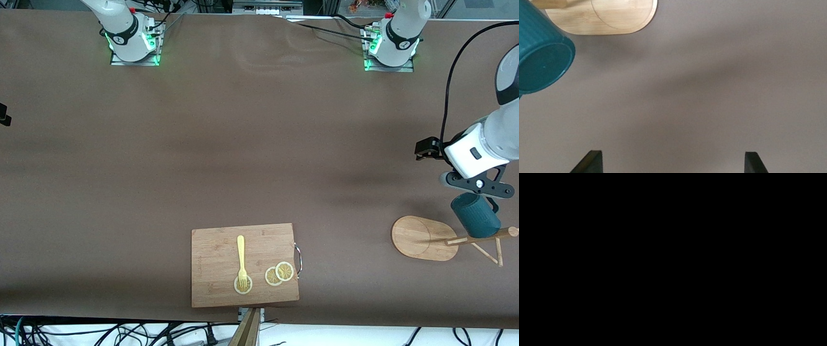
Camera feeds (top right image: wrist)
the cup at column 528, row 45 in-plane gripper correction ... left by 14.2 cm, then up by 7.5 cm
axial distance tip to the cup at column 528, row 45 ... 6.7 cm
